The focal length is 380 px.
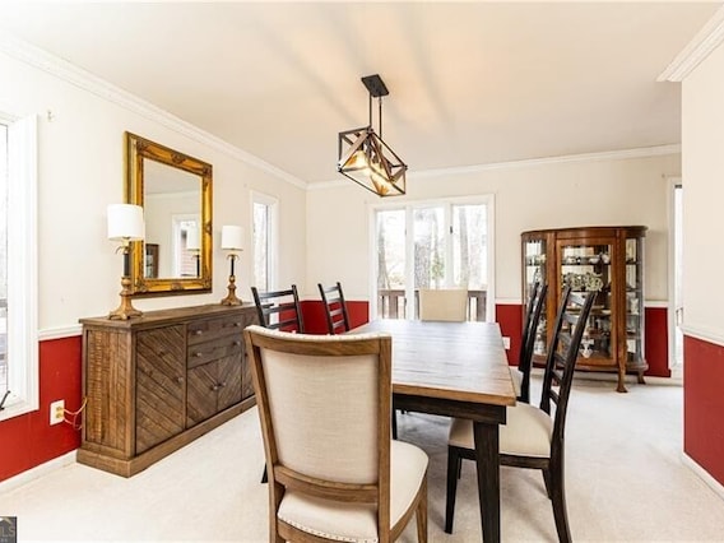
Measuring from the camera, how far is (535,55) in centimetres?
225

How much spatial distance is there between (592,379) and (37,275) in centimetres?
489

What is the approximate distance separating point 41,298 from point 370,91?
2.38m

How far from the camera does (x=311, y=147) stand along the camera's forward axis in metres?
3.79

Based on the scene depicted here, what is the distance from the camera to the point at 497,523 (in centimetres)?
145

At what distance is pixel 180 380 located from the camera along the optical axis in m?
2.53

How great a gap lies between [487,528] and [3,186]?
294 cm

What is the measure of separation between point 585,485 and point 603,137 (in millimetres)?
3039

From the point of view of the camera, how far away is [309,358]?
3.43 feet

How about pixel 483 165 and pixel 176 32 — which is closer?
pixel 176 32

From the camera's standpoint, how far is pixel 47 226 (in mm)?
2176

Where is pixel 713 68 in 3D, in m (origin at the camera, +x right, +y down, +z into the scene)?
(1.88, -1.09, 2.14)

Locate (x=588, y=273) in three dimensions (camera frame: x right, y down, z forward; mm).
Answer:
(2240, 19, 3894)

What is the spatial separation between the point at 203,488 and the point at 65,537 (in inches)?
23.8

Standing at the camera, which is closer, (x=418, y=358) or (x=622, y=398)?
(x=418, y=358)

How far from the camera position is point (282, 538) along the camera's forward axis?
1249mm

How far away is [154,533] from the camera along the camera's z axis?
168 cm

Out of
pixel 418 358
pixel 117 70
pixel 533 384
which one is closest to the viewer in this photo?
pixel 418 358

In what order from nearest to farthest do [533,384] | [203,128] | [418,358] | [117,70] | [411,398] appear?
[411,398], [418,358], [117,70], [203,128], [533,384]

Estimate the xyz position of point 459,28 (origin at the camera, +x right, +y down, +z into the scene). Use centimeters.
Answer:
(49, -124, 196)

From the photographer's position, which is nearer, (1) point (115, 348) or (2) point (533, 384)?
(1) point (115, 348)

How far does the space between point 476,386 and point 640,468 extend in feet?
5.48

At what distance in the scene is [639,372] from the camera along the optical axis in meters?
3.92
